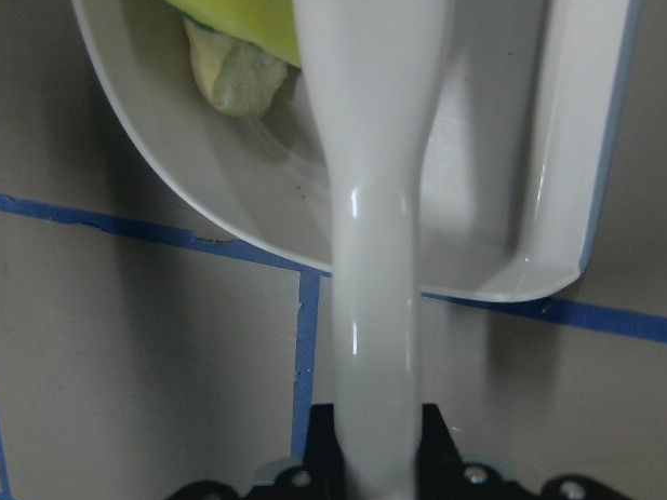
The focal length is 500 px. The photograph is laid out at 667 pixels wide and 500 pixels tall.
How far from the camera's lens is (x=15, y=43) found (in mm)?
254

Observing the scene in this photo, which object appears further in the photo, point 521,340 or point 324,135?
point 521,340

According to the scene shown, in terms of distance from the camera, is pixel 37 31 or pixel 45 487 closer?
pixel 37 31

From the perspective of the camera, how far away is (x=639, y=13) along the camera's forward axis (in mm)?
156

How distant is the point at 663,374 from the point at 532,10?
0.139 m

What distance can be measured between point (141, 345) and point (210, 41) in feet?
0.588

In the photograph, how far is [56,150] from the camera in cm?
26.3

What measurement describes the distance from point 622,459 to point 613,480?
0.034 ft

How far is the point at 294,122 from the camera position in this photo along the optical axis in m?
0.198

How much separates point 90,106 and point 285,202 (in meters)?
0.125

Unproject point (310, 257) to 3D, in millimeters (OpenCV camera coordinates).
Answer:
(-9, 3, 189)

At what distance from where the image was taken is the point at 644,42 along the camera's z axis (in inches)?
6.20

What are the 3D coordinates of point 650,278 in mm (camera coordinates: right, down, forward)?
(112, 10, 175)

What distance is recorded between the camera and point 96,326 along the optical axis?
11.34 inches

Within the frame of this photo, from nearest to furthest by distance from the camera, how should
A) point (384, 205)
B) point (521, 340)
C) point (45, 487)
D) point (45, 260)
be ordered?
1. point (384, 205)
2. point (521, 340)
3. point (45, 260)
4. point (45, 487)

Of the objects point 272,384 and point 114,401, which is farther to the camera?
point 114,401

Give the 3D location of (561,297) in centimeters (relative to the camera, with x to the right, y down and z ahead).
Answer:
(8.6, 1.8, 18.8)

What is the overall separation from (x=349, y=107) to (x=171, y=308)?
18.1 centimetres

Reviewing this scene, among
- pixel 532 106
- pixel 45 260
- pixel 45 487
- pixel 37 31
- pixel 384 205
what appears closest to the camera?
pixel 384 205

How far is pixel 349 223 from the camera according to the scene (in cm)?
12.5

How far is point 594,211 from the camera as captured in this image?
0.174 metres

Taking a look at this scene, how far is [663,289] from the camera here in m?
0.174

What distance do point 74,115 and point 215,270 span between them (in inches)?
4.21
